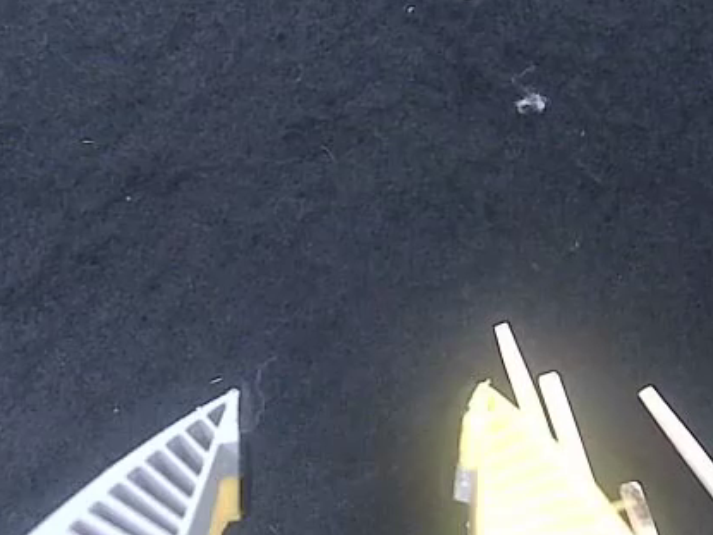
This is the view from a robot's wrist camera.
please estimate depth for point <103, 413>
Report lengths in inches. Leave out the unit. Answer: 7.5
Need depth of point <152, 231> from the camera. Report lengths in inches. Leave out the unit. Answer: 7.9
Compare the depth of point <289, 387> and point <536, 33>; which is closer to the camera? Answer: point <289, 387>
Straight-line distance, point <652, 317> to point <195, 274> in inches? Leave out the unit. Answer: 4.9
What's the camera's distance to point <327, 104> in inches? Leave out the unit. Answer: 8.5
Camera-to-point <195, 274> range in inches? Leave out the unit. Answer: 7.9
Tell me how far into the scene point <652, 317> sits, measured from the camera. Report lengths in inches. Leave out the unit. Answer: 8.6
